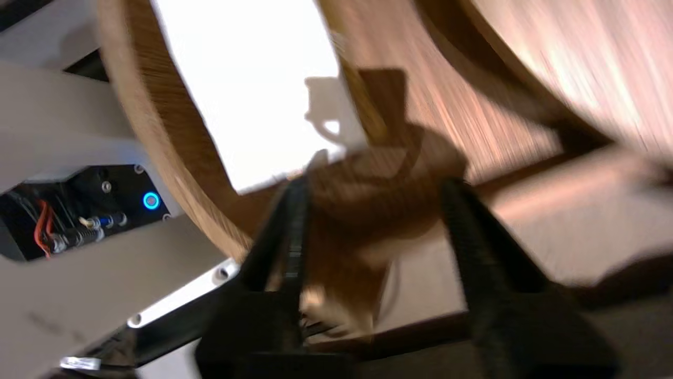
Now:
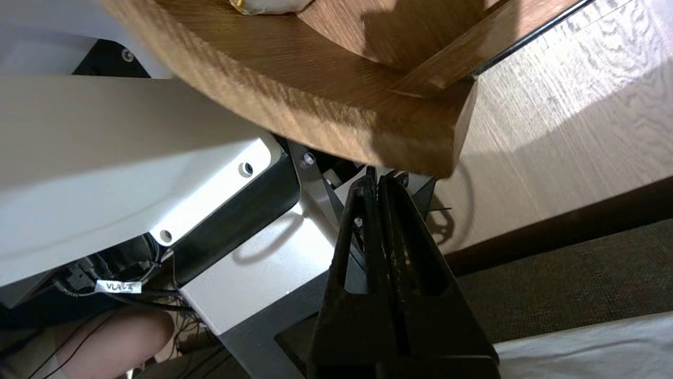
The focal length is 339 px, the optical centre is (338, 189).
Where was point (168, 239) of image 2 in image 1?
[137, 322]
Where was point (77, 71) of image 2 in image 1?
[87, 167]
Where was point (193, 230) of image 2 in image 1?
[163, 316]
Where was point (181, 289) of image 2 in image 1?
[137, 369]
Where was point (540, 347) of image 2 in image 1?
out of view
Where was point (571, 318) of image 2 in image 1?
out of view
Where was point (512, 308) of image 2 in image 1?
out of view
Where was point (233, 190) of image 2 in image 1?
[207, 289]
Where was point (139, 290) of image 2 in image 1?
[90, 365]
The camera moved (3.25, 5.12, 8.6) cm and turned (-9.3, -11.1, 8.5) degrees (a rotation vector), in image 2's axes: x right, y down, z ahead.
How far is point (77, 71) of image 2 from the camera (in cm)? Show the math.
Match in image 1: (87, 167)
Lens distortion: small
Corrected for the turn = (87, 167) rotated by (9.3, 11.1, -8.5) degrees = (170, 146)
Shift in x = 170 - 77 = 93 px
Pixels from centre = 170 - 338 = -168 px
Depth = (focal length * move right - pixels from centre * move ahead) / shift = (339 * 3.25 - (-168) * 8.6) / 93 = (1101.75 - (-1444.8)) / 93 = 2546.55 / 93 = 27.4 cm
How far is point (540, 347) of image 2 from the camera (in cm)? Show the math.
Match in image 1: out of view, so can't triangulate
Depth ~ 42.6 cm
